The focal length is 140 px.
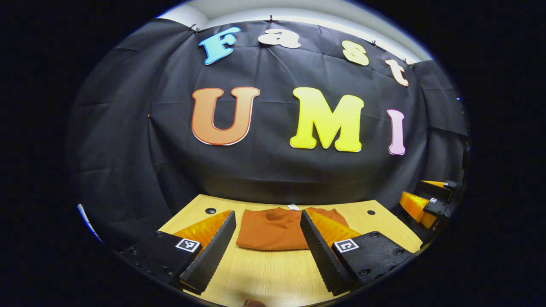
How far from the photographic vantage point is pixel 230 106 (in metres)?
0.570

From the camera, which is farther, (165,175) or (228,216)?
(165,175)

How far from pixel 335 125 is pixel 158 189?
1.012m

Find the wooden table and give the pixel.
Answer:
(273, 273)

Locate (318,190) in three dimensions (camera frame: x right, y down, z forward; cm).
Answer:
(23.0, 19.5, 64.0)

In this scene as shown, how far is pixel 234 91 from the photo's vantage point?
22.00 inches

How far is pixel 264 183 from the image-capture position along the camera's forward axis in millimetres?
632

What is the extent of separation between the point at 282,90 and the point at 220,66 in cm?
37.4

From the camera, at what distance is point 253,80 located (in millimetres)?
555

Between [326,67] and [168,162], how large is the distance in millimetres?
1045

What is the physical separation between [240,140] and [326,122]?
39.6 centimetres

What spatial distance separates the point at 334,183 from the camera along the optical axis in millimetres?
627

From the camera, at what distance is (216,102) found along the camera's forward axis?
0.566 meters

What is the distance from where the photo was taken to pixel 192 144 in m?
0.585

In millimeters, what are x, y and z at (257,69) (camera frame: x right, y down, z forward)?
(-73, -486, 542)

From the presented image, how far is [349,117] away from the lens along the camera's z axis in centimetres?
56.4

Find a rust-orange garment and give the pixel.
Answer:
[273,233]

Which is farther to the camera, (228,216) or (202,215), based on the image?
(202,215)
